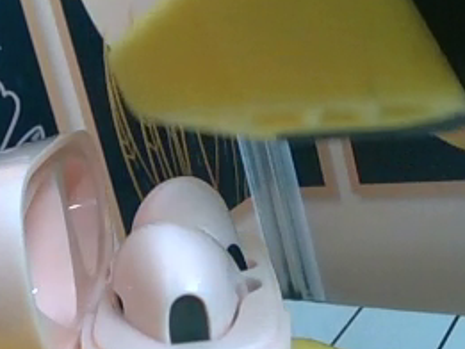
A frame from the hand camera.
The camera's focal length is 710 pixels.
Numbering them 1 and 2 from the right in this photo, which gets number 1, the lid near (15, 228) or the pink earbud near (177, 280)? the pink earbud
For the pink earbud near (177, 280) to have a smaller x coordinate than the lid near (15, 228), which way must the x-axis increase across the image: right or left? left
